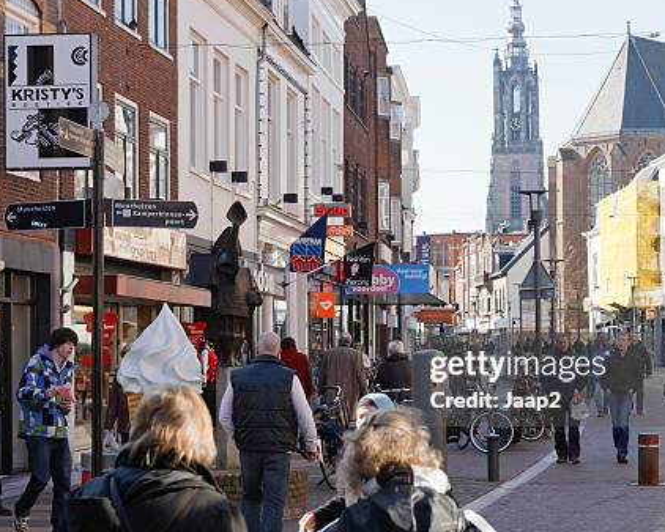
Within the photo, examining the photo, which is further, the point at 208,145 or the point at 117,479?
the point at 208,145

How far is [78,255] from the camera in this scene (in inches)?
885

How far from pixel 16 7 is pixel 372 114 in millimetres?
36513

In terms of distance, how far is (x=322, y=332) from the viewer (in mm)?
40046

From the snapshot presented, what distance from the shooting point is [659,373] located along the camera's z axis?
6447 cm

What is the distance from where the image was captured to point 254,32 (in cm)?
3480

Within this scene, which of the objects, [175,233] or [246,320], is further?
[175,233]

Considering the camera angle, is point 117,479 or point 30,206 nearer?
point 117,479

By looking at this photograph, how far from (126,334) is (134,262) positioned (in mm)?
1199

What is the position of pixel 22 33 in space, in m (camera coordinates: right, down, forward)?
(-3.45, -2.59, 19.35)

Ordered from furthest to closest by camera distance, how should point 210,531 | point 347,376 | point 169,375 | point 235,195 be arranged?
point 235,195 > point 347,376 > point 169,375 > point 210,531

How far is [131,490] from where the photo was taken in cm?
467

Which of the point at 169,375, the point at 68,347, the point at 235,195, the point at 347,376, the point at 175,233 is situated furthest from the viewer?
the point at 235,195

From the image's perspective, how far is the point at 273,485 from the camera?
1191 centimetres

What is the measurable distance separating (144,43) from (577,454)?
8.92 meters

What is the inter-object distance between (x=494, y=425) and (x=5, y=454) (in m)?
7.77

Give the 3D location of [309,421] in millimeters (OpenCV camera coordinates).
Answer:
(-157, 1068, 11994)

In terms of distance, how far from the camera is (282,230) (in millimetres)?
37896

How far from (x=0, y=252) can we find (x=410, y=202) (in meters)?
60.9

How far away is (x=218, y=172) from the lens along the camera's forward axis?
30.8 metres

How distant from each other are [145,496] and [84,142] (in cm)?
856

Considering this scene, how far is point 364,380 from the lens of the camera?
2249 centimetres

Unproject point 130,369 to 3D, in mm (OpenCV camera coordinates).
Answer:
(-2048, 1044, 17610)
